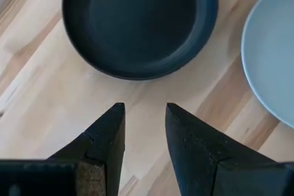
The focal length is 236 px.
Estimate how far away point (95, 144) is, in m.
0.065
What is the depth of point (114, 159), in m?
0.070
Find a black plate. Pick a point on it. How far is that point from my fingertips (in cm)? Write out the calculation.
Where the fingertips would meet: at (148, 114), depth ≈ 11.0 cm
Black plate: at (139, 6), depth ≈ 31.6 cm
Forward = object depth - fingertip depth = 31.6 - 11.0 = 20.6 cm
Right of the fingertips ≈ 0.8 cm
Down from the fingertips ≈ -10.8 cm
Total distance = √(forward² + right² + down²) = √(20.6² + 0.8² + (-10.8)²) = 23.3 cm
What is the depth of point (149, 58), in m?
0.304
